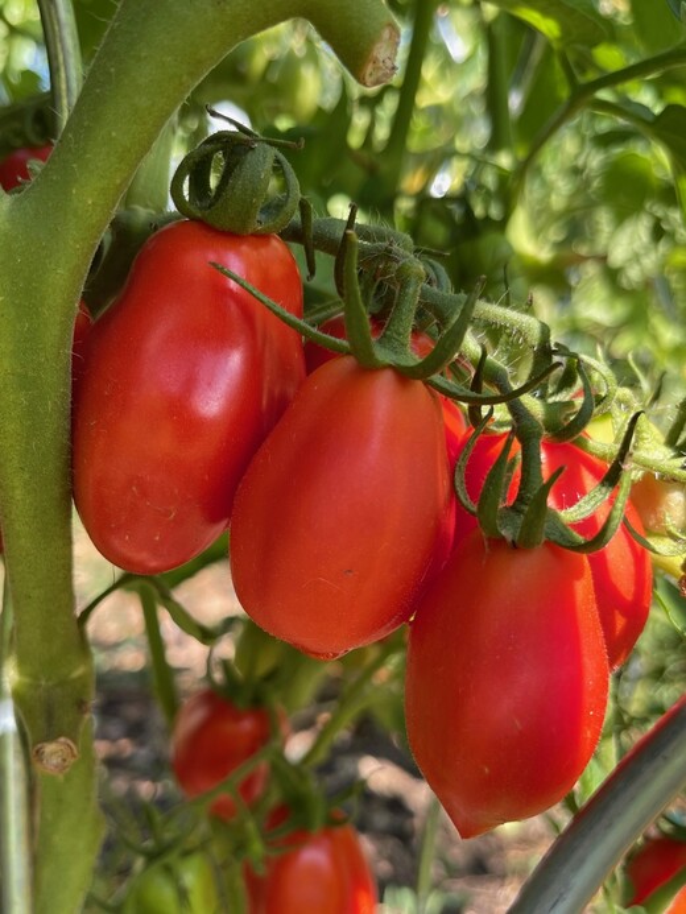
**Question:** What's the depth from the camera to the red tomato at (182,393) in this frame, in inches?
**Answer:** 11.3

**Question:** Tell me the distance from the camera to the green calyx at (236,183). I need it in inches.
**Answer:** 11.3

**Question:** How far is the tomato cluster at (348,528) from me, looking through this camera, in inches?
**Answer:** 11.0

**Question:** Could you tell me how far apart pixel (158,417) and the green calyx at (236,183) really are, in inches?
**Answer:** 1.8

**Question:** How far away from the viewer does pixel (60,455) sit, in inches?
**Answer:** 11.4

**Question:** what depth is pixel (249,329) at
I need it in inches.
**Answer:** 11.5

